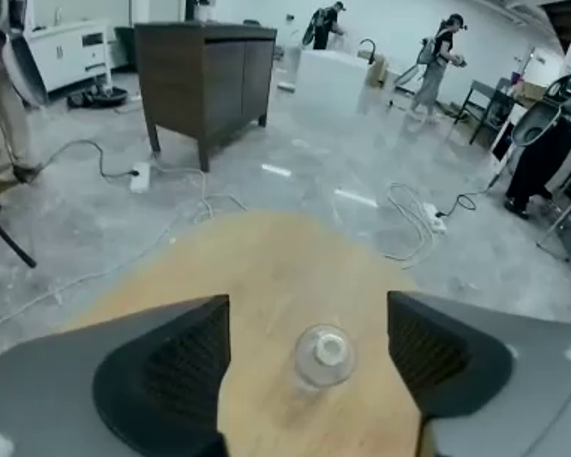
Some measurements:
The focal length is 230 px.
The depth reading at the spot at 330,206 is 1.193 m.
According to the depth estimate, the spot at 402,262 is 0.987 m from the camera.
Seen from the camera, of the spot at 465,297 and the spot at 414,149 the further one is the spot at 414,149.
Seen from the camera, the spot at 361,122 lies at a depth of 2.183 m.
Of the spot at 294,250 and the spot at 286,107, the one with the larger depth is the spot at 286,107.
